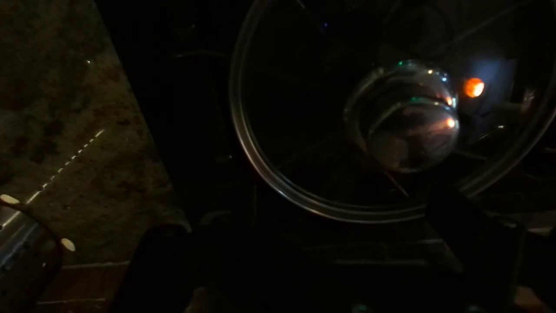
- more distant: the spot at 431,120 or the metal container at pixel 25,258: the metal container at pixel 25,258
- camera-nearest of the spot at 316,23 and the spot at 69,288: the spot at 316,23
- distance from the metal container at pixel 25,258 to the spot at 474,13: 46.8 cm
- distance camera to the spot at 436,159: 16.3 cm
